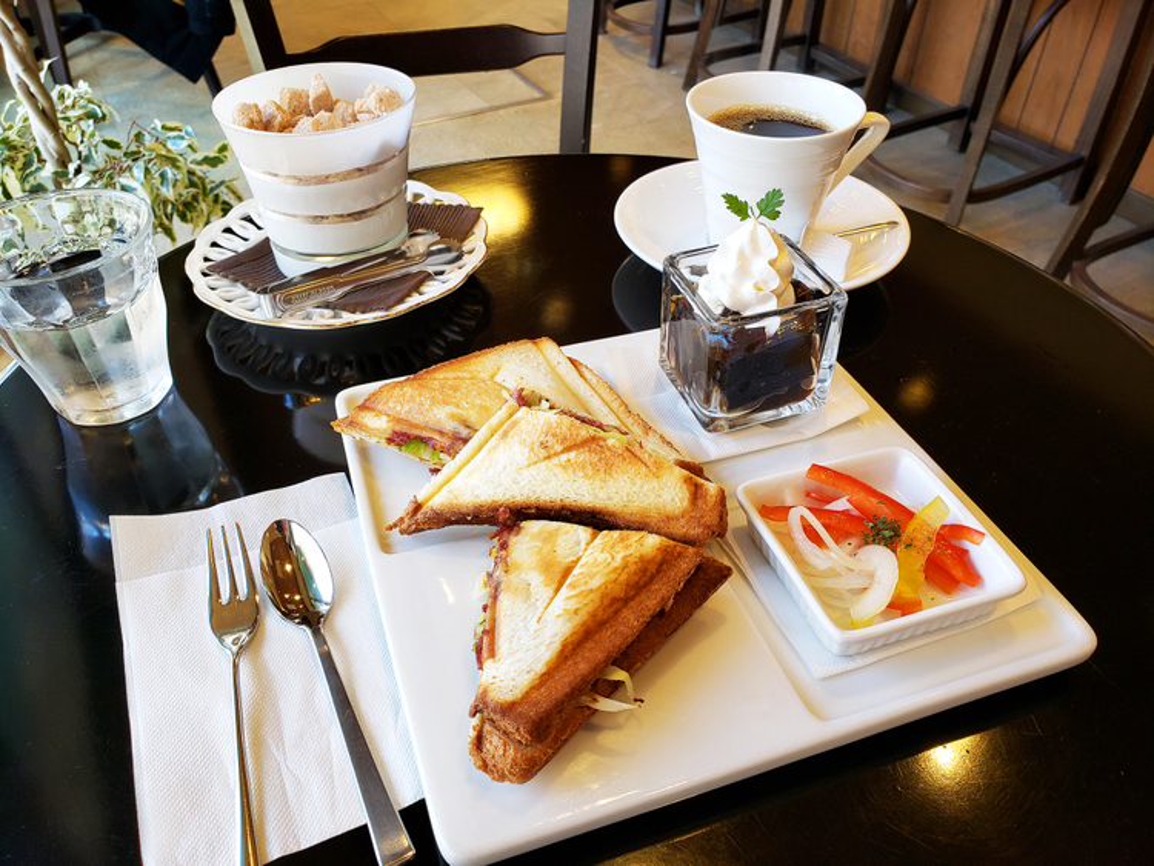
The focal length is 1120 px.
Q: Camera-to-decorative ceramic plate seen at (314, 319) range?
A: about 49.8 centimetres
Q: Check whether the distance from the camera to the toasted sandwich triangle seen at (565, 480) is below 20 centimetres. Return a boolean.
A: false
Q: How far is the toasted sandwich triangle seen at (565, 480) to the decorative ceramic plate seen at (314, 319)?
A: about 16.2 centimetres
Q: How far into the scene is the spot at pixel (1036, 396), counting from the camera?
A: about 48.1 centimetres
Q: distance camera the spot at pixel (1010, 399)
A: about 48.0 centimetres
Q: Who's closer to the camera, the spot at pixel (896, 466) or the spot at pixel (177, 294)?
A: the spot at pixel (896, 466)
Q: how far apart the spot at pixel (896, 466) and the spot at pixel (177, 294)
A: about 34.4 centimetres
